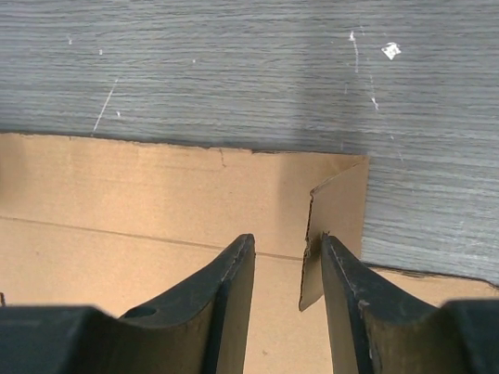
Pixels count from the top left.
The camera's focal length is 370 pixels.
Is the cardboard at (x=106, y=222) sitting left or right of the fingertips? left
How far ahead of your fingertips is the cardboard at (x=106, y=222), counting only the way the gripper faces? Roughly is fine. about 5 centimetres
